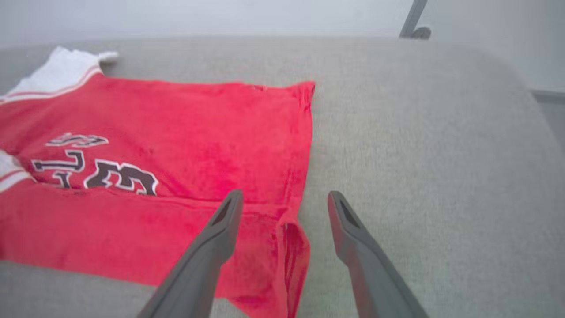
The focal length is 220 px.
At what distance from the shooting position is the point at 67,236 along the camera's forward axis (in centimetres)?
18.5

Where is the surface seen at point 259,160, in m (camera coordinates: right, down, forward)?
(-0.022, 0.001, 0.217)

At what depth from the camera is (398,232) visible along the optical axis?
0.189 m

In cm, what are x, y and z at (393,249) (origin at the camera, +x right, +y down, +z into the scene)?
(9.6, 7.8, 18.4)

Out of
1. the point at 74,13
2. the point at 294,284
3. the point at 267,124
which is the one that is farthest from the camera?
the point at 74,13

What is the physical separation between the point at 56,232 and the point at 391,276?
26.5 cm

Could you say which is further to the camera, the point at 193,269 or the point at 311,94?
the point at 311,94

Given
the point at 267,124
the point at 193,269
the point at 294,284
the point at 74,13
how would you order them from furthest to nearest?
the point at 74,13, the point at 267,124, the point at 294,284, the point at 193,269

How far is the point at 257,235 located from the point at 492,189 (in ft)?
0.764

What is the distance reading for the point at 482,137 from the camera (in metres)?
0.237

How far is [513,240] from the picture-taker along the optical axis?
7.29 inches

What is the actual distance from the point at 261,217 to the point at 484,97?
31.9 cm

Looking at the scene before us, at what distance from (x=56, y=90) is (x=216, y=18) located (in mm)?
325

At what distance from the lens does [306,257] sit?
170 mm

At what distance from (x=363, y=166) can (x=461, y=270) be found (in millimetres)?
118

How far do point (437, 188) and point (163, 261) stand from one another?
25.5 centimetres

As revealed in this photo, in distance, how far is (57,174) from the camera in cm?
20.7

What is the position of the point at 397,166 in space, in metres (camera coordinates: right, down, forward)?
(0.117, 0.008, 0.216)

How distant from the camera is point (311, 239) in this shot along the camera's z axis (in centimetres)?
18.7

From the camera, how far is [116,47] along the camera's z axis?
1.057 ft

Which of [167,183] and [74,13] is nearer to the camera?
[167,183]

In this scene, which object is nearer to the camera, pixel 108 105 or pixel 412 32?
pixel 108 105

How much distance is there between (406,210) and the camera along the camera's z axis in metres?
0.197
